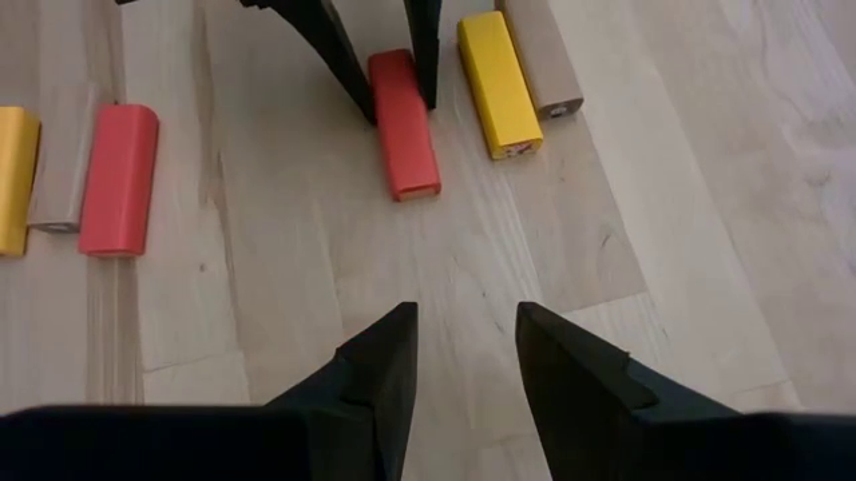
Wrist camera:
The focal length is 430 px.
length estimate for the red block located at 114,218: 7.5 centimeters
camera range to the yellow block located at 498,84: 21.1 centimeters
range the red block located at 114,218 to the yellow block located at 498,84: 19.2 centimeters
